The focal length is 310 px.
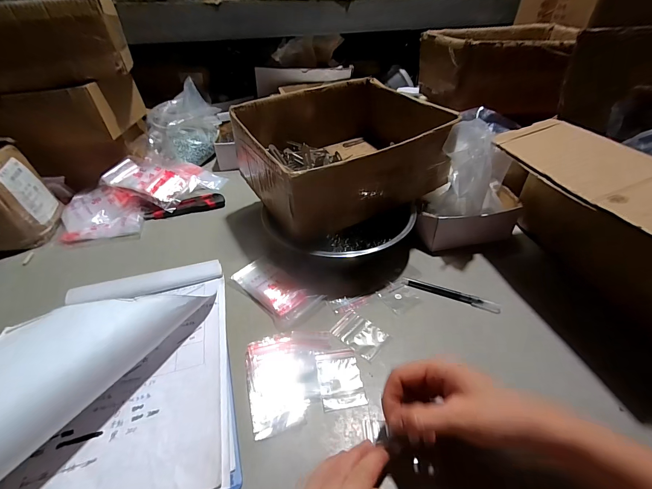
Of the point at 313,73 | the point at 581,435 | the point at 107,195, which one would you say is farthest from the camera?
the point at 313,73

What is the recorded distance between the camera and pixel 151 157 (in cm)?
74.4

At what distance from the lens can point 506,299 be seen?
1.483 ft

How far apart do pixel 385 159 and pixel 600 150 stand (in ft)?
0.882

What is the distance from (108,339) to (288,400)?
0.199 metres

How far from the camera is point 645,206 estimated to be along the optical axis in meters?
0.321

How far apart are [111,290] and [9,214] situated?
0.245 meters

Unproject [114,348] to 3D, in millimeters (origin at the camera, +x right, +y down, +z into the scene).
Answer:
(-219, 107, 325)

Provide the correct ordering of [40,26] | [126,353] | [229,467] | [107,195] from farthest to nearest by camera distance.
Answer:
1. [107,195]
2. [40,26]
3. [126,353]
4. [229,467]

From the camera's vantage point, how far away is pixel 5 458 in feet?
0.818

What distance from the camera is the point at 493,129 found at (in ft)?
1.869

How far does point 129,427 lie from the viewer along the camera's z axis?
0.327 metres

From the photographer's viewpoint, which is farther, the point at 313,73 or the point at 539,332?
the point at 313,73

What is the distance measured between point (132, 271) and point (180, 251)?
0.260 feet

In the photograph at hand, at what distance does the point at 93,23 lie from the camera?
535 mm

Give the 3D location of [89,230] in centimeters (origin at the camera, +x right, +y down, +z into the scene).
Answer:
(-44.0, -2.6, 58.5)

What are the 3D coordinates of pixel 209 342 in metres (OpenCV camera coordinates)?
(-0.148, 0.126, 0.401)

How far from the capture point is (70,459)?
30.5cm

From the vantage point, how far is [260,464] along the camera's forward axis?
1.012 feet

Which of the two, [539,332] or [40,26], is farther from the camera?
[40,26]

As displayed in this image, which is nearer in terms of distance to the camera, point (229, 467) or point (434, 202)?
point (229, 467)

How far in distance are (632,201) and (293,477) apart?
44.2 centimetres

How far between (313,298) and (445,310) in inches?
7.43
